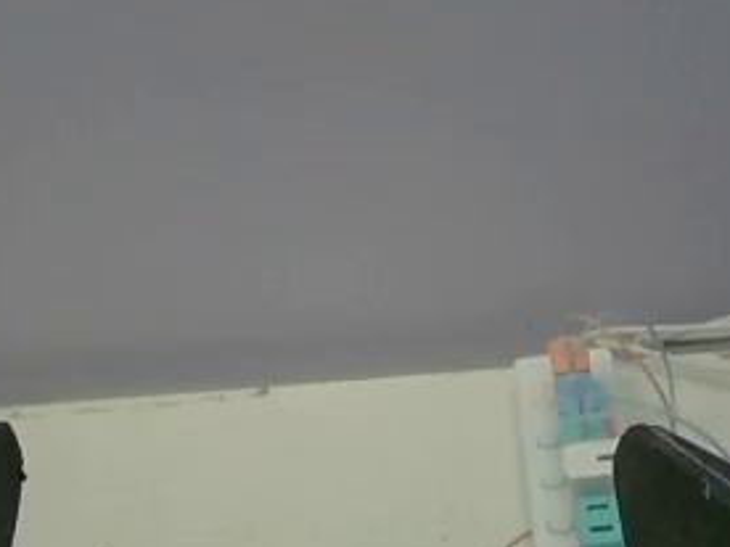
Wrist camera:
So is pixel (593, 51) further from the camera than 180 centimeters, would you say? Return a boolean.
False
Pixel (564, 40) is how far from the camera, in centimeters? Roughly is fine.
Approx. 76 centimeters
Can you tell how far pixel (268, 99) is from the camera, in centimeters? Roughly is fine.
Approx. 80 centimeters
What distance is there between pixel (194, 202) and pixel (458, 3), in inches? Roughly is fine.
Approx. 11 inches
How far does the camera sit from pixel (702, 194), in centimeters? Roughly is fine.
Approx. 83 centimeters
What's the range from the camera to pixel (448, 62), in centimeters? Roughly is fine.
Approx. 78 centimeters
